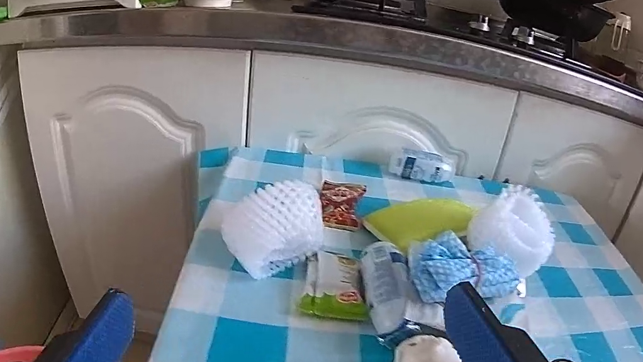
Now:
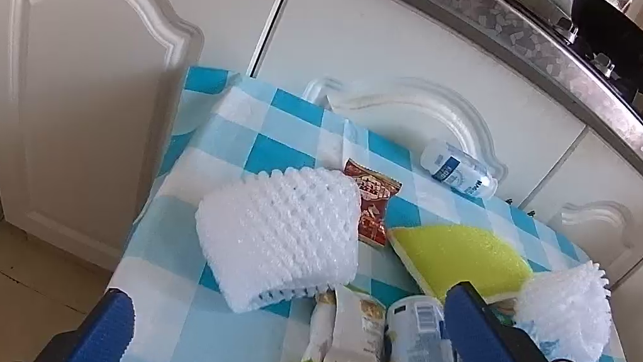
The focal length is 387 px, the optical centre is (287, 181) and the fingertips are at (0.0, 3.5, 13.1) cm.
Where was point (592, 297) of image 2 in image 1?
[522, 210]
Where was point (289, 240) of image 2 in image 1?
[273, 222]
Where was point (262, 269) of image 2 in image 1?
[260, 241]
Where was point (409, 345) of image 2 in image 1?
[371, 271]
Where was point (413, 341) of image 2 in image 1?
[372, 268]
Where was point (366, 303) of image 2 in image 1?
[342, 258]
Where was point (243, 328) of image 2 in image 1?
[263, 287]
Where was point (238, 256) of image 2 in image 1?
[246, 239]
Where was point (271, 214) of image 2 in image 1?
[259, 211]
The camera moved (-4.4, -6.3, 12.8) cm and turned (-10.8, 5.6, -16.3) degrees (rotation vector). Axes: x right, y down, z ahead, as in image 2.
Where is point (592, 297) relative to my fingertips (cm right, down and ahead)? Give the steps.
Same point in image 1: (522, 210)
Lens distortion: too large to triangulate
Depth by eye ≈ 20.9 cm
Right of the camera ≈ 22.4 cm
Down from the camera ≈ 8.5 cm
From the fingertips = (right, down, depth) − fingertips = (22.4, 8.5, 20.9) − (0.0, 3.5, 13.1) = (22.4, 5.0, 7.8) cm
Would the fingertips close on that exact spot? no
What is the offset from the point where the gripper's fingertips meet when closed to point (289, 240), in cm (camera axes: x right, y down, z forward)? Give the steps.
Same point in image 1: (273, 222)
Lens distortion: small
Corrected for the turn = (273, 222) rotated by (10.8, -5.6, 16.3) degrees = (235, 139)
Disparity in y = 139 − 240 = -101 px
Pixels from centre = 139 − 181 = -42 px
Depth = (focal length × move down − pixels from centre × move ahead) ÷ disparity = (387 × (-6.3) − (-42) × 12.8) ÷ (-101) = (-2438.1 − (-537.6)) ÷ (-101) = -1900.5 ÷ (-101) = 18.8 cm
Right of the camera = (x − centre x) × depth ÷ focal length = (289 − 287) × 18.8 ÷ 387 = 0.1 cm
Down from the camera = (y − centre y) × depth ÷ focal length = (240 − 181) × 18.8 ÷ 387 = 2.9 cm
From the fingertips = (right, down, depth) − fingertips = (0.1, 2.9, 18.8) − (0.0, 3.5, 13.1) = (0.1, -0.6, 5.7) cm
Would the fingertips close on that exact spot? no
